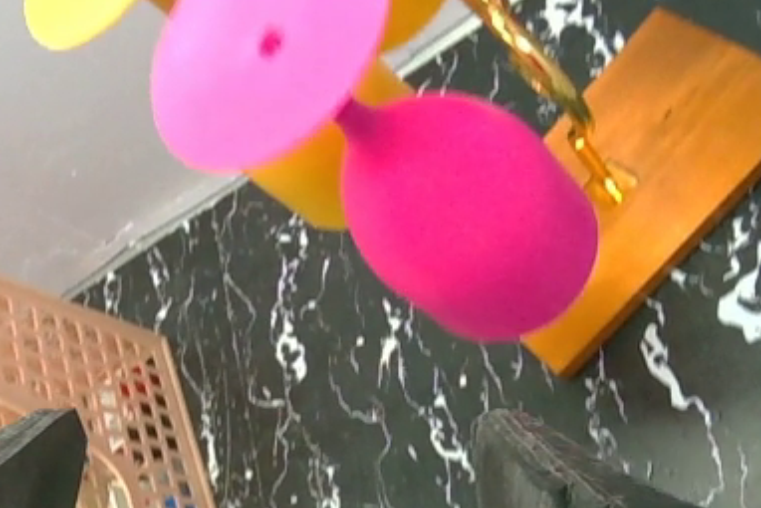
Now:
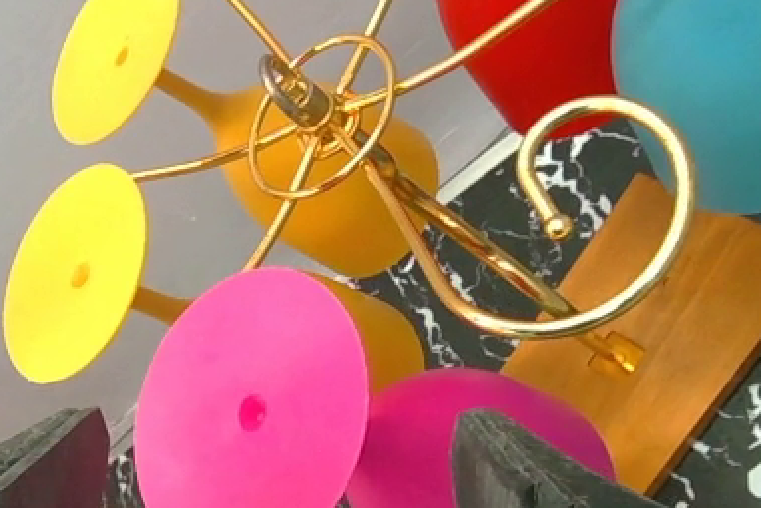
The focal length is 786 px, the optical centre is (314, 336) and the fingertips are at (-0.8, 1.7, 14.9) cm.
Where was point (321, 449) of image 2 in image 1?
[331, 72]
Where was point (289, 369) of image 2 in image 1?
[310, 8]
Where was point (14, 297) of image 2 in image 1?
out of view
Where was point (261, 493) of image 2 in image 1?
[272, 105]
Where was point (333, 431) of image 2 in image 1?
[344, 56]
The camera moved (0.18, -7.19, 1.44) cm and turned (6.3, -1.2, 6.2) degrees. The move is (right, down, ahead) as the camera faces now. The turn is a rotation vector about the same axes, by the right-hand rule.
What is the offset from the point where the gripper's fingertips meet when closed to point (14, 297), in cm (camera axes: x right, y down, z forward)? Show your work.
In image 1: out of view, so can't triangulate
Depth ~ 27.7 cm
Right of the camera = (x - centre x) * depth / focal length = (14 - 314) * 27.7 / 786 = -10.6 cm
Down from the camera = (y - centre y) * depth / focal length = (297 - 336) * 27.7 / 786 = -1.4 cm
Offset = (right, down, depth) - fingertips = (-10.6, -1.4, 27.7) - (-0.8, 1.7, 14.9) = (-9.8, -3.1, 12.8) cm
Between the fingers? no
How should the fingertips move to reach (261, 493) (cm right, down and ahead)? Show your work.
In image 1: (272, 105)
Lens distortion: small
Without the rotation = (272, 105) rotated by (-6.3, 1.2, -6.2) degrees = (270, 201)
Disparity in y = 201 - 493 = -292 px
Pixels from centre = 201 - 336 = -135 px
Depth = (focal length * move down - pixels from centre * move ahead) / disparity = (786 * (-7.19) - (-135) * 1.44) / (-292) = (-5651.34 - (-194.4)) / (-292) = -5456.94 / (-292) = 18.7 cm
Right of the camera = (x - centre x) * depth / focal length = (261 - 314) * 18.7 / 786 = -1.3 cm
Down from the camera = (y - centre y) * depth / focal length = (493 - 336) * 18.7 / 786 = 3.7 cm
Offset = (right, down, depth) - fingertips = (-1.3, 3.7, 18.7) - (-0.8, 1.7, 14.9) = (-0.5, 2.0, 3.8) cm
Between the fingers? no
